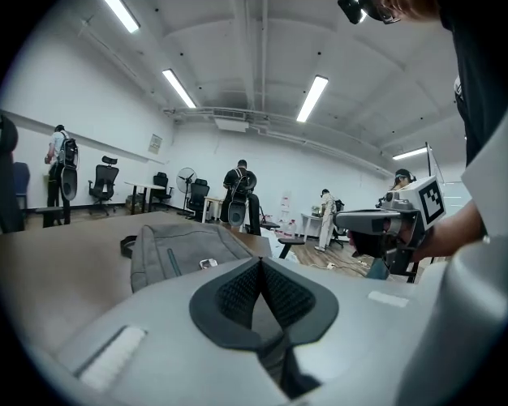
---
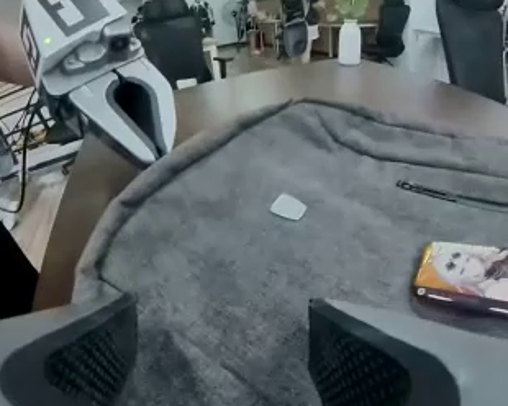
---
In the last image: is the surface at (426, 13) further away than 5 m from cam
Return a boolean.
false
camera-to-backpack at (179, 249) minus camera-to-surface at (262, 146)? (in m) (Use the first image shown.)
-3.07 m
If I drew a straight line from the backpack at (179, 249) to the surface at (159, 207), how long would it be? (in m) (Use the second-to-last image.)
3.74 m
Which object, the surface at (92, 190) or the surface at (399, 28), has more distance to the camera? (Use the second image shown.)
the surface at (399, 28)
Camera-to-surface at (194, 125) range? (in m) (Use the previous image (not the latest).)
3.37 m
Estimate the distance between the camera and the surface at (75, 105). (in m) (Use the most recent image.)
0.16 m
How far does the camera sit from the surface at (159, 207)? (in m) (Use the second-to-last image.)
3.06 m
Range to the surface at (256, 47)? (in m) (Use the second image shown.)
4.82 m
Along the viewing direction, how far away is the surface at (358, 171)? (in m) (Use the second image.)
0.26 m
